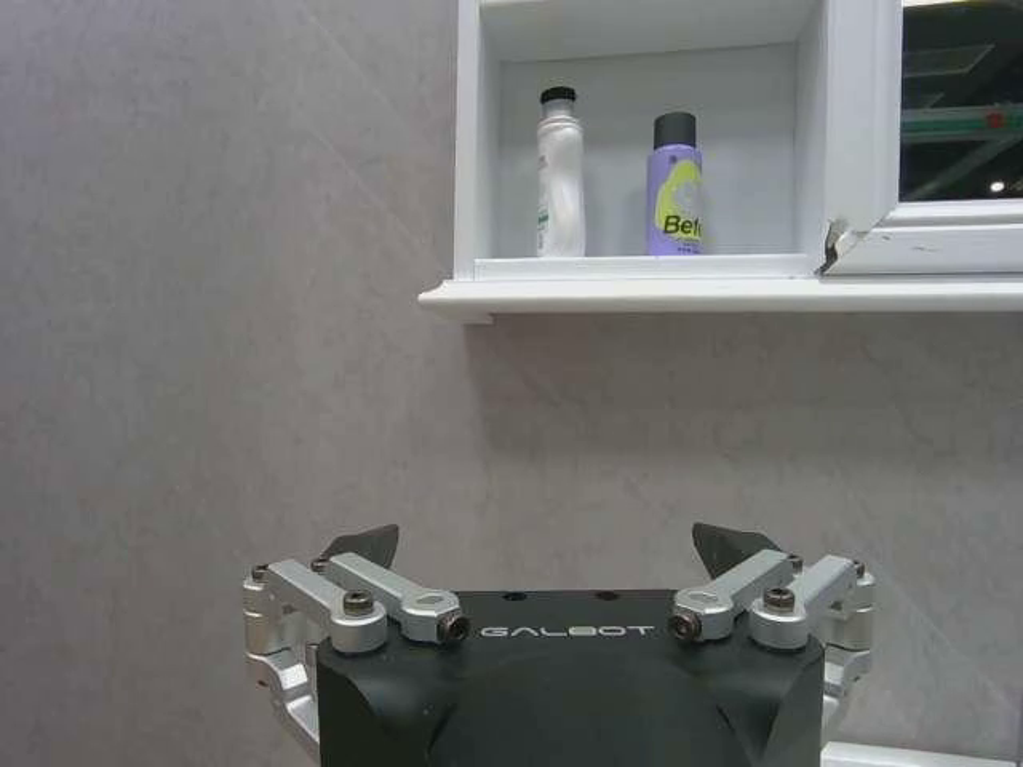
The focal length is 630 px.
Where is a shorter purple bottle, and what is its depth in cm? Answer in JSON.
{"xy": [673, 171], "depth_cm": 49.3}
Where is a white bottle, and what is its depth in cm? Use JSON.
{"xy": [560, 135], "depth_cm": 51.1}
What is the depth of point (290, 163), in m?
0.640
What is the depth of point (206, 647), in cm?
66.4
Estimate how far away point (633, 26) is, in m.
0.527
